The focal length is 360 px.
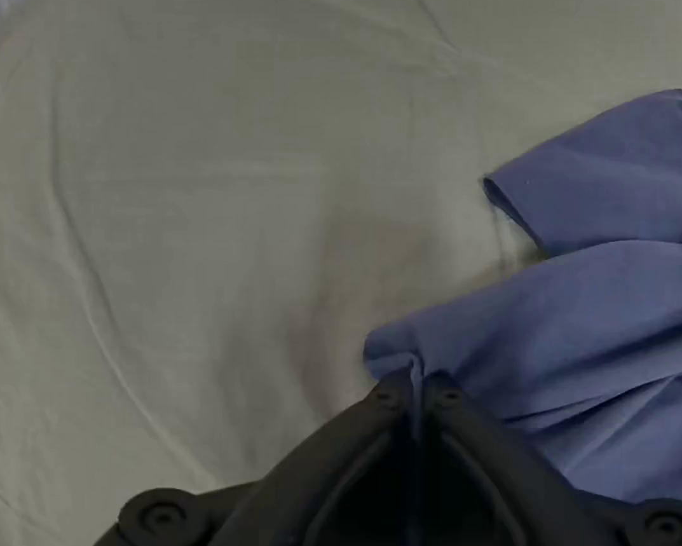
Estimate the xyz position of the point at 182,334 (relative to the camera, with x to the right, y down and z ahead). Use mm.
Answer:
(-62, 24, 133)

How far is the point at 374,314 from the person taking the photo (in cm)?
12.9

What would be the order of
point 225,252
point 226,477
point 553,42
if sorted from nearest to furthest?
point 226,477
point 225,252
point 553,42

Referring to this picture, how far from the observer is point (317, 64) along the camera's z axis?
0.601ft

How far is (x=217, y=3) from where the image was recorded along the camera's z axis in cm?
23.1

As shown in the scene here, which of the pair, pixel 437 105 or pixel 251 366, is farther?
pixel 437 105

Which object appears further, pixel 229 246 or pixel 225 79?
pixel 225 79

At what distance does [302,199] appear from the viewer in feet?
0.488

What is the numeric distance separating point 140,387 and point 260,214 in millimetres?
85

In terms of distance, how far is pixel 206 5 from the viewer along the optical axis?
232mm

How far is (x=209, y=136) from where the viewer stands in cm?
16.8

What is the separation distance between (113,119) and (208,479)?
0.653 feet

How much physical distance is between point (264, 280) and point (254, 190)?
0.138ft

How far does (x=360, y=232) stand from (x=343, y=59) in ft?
0.376

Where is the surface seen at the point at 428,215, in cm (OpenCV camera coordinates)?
(3.5, -2.3, 14.0)

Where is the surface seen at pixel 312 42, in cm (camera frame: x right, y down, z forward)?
(-2.4, -14.0, 19.3)

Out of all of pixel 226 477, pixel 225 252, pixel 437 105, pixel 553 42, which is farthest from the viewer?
pixel 553 42

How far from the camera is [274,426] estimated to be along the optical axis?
0.119 m

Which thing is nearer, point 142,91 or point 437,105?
point 437,105

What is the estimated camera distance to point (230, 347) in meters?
0.130

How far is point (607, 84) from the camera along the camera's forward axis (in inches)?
6.60

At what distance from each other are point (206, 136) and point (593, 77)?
23.9 cm

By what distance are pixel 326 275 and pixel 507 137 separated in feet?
0.357
